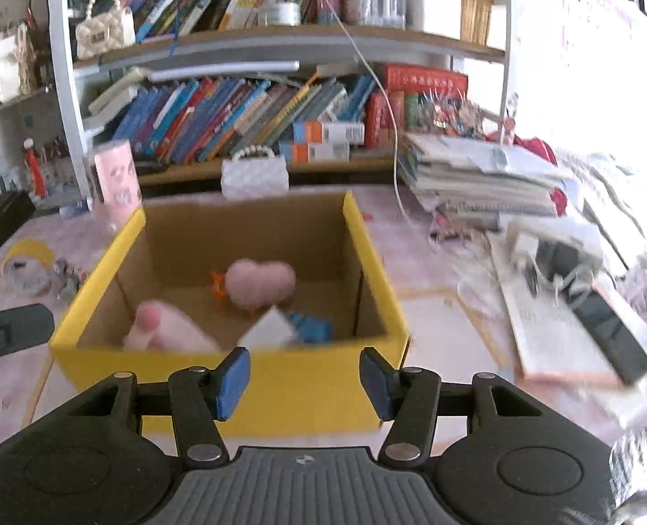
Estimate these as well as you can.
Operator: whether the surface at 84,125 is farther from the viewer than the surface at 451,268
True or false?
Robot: true
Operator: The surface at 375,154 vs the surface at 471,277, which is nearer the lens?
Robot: the surface at 471,277
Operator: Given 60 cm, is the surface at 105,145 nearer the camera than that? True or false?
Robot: true
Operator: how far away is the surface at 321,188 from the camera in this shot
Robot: 65.7 cm
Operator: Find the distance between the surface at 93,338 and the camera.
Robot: 22.1 cm
